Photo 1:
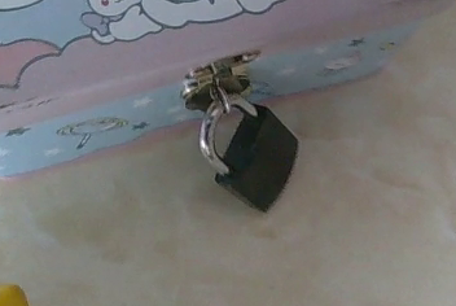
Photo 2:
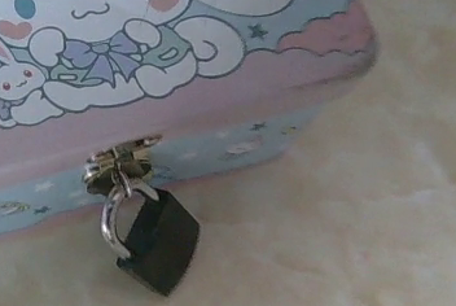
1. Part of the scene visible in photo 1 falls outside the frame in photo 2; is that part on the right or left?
Left
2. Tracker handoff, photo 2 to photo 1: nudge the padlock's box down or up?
Up
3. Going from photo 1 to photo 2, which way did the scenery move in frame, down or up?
Down
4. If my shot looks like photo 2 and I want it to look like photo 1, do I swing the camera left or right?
Left
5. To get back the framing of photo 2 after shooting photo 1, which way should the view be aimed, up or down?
Up
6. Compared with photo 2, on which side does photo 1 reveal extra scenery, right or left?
Left
